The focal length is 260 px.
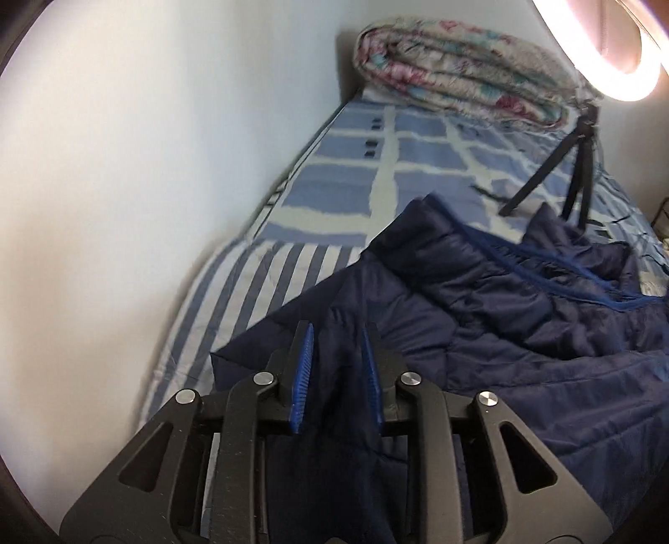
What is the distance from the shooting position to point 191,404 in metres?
0.061

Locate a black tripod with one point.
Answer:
(577,168)

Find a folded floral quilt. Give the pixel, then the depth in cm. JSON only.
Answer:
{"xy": [460, 75], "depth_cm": 52.8}

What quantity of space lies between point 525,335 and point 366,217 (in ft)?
0.666

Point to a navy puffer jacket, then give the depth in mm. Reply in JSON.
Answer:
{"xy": [502, 335], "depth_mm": 140}

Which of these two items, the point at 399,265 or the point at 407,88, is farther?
the point at 407,88

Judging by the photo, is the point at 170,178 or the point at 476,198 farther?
the point at 476,198

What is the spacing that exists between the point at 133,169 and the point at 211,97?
119mm

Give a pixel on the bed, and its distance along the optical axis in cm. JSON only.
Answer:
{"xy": [259, 285], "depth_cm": 20.9}

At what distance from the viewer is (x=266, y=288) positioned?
20.7cm

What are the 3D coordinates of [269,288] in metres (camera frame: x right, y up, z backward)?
(-0.053, -0.018, -0.208)

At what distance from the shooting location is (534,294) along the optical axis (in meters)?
0.140

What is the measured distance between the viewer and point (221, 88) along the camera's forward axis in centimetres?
20.9

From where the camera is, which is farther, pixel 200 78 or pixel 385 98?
pixel 385 98

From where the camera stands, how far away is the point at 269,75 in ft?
0.939

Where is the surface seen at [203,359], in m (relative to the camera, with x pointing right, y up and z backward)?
(-0.096, -0.068, -0.164)

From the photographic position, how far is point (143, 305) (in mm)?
173

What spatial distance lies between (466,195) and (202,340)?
0.351 metres

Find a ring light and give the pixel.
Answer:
(606, 50)

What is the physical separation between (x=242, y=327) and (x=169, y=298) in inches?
3.43

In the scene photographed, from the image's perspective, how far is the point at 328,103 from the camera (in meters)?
0.547

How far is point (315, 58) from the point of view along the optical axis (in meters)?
0.416
